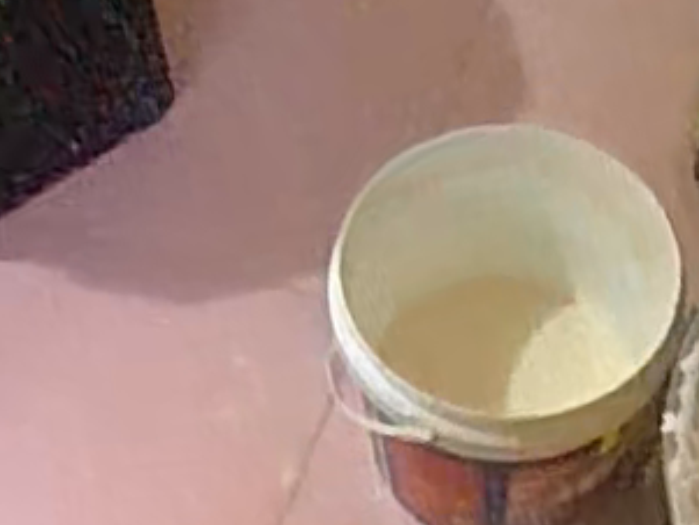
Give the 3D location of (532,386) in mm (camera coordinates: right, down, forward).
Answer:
(193, 130, 1510)

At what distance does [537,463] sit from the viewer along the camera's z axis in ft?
4.103

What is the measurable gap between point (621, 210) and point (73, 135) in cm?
68.5

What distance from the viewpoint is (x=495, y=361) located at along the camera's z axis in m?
1.526

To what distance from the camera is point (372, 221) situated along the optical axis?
146.8 centimetres

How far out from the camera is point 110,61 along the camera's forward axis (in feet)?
5.469

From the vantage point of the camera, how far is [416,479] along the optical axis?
4.358 feet

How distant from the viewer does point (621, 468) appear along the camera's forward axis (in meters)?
1.224

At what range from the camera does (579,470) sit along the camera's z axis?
1241mm

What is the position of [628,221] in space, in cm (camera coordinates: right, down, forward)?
(27.4, -4.0, 141.3)

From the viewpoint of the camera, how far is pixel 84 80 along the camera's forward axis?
1.666m

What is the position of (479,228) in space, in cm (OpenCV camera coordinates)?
(13.2, -3.4, 146.6)

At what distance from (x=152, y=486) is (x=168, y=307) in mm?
200

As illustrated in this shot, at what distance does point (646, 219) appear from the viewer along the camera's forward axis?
1.403 metres
